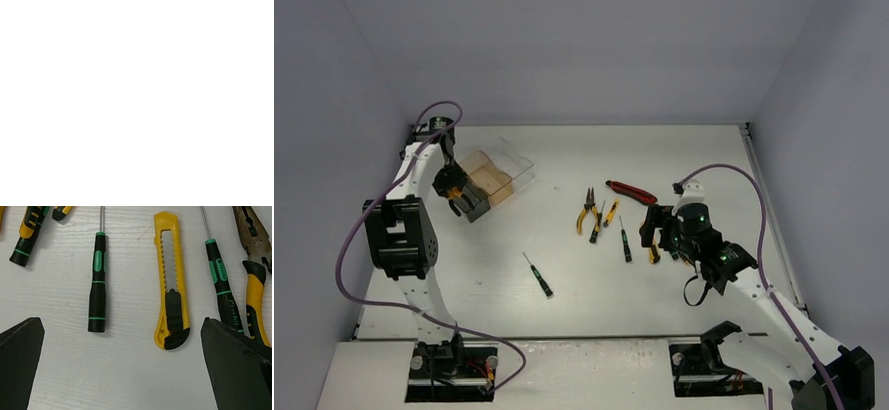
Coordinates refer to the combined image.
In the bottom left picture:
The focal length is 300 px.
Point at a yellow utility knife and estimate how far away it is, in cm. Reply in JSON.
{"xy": [170, 280], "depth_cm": 27.5}
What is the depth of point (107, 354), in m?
0.287
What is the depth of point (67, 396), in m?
0.292
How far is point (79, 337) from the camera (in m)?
0.295
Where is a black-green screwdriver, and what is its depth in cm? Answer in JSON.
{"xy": [98, 280], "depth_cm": 28.4}
